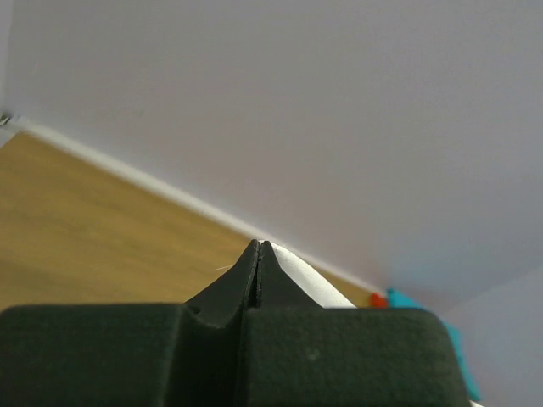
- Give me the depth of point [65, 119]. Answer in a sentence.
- Relative to the camera, point [65, 119] sits at a depth of 60.3 cm.
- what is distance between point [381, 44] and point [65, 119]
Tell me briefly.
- Straight-line distance, point [381, 44] to point [65, 119]: 55.9 cm.
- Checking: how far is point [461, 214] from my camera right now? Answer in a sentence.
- Point [461, 214] lies at roughly 71.8 cm from the camera.
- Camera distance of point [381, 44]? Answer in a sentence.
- Point [381, 44] lies at roughly 49.1 cm from the camera.
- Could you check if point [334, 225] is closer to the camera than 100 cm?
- yes
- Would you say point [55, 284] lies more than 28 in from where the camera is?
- no
